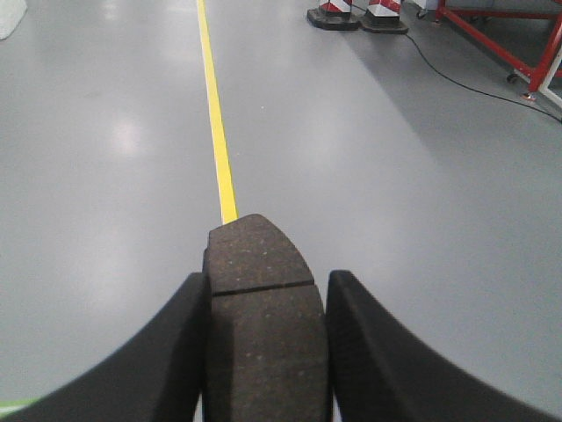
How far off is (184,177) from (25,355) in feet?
2.71

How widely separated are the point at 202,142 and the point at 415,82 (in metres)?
1.47

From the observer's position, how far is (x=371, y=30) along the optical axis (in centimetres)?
328.2

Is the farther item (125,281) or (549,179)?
(549,179)

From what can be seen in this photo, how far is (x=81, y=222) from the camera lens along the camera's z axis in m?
1.50

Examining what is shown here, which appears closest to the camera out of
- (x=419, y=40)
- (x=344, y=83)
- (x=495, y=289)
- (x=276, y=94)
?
(x=495, y=289)

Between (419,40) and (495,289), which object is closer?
(495,289)

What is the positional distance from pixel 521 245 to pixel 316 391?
5.809ft

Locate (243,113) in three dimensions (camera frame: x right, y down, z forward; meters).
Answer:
(-0.132, -0.395, 2.170)

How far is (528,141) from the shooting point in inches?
86.28

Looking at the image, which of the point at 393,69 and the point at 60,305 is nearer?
the point at 60,305

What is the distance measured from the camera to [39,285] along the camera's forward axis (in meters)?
1.29

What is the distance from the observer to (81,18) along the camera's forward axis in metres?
2.98

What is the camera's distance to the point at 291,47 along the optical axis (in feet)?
9.56

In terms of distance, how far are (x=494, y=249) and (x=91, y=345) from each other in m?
1.38

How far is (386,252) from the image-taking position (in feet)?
5.03

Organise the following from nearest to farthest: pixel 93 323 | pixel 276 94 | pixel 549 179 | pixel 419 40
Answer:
pixel 93 323
pixel 549 179
pixel 276 94
pixel 419 40

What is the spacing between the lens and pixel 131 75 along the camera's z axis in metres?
2.38

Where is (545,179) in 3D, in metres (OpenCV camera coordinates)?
(1.239, -0.057, 1.951)

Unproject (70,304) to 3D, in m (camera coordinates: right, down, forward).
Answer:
(-0.571, 0.321, 1.249)

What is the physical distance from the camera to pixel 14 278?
51.44 inches

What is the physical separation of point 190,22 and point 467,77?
1917 millimetres

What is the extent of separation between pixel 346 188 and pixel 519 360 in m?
0.83
